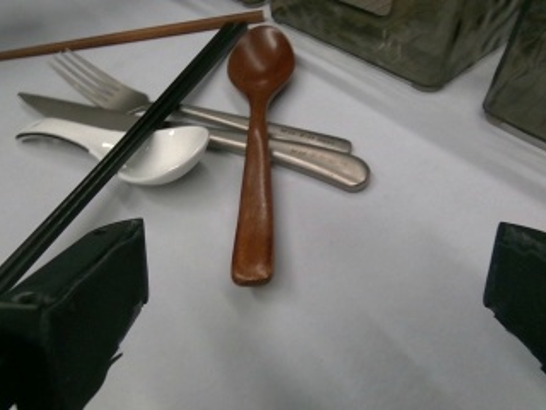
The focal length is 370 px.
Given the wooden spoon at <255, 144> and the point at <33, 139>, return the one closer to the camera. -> the wooden spoon at <255, 144>
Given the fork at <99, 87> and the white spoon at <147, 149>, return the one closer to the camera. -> the white spoon
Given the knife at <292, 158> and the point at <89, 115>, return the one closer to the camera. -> the knife at <292, 158>
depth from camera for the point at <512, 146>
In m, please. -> 0.177 m
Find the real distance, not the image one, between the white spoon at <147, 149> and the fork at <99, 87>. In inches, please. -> 3.6 in
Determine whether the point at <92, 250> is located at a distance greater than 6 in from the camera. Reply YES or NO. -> NO
